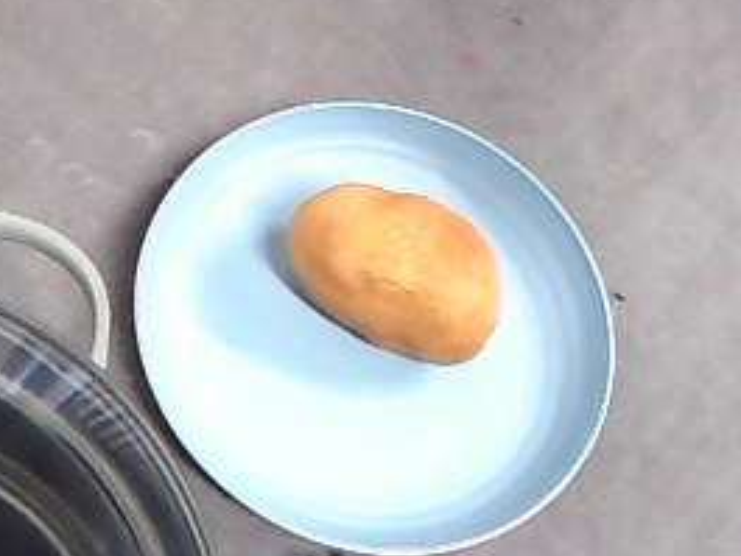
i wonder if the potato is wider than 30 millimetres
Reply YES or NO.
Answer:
YES.
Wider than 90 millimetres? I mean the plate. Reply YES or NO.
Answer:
YES.
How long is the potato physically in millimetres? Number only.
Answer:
87
